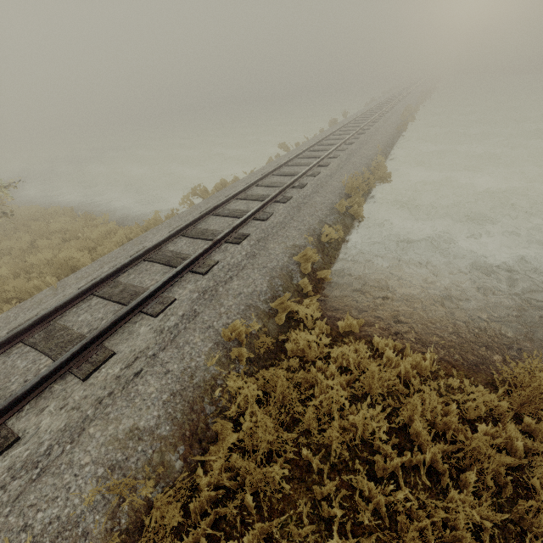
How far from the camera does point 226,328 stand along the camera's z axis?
4.82 meters

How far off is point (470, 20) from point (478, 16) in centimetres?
363

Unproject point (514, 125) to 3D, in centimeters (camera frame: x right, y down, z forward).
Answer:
(1723, -1032, 1925)

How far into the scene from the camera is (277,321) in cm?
513

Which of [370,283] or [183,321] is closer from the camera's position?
[183,321]

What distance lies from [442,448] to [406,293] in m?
3.28

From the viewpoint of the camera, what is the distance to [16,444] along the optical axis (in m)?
3.38

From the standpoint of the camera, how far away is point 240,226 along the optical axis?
7652mm

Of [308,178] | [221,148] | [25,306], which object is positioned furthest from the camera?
[221,148]

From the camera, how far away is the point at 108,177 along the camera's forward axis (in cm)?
1948

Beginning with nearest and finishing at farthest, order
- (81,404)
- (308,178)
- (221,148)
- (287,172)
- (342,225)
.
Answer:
(81,404) → (342,225) → (308,178) → (287,172) → (221,148)

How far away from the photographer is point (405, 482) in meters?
3.16

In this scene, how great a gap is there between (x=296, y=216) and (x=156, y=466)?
6.78m

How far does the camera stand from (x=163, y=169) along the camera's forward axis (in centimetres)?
2006

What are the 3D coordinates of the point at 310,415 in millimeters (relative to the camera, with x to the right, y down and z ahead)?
(514, 1875, 3539)

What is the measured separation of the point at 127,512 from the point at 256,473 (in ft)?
4.76

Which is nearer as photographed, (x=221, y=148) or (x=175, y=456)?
(x=175, y=456)

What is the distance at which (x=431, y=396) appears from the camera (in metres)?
3.46

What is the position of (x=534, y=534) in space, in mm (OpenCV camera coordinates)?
(2516, 2516, 2602)

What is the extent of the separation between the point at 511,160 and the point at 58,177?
2956 centimetres

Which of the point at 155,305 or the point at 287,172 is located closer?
the point at 155,305

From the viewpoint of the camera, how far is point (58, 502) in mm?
2947
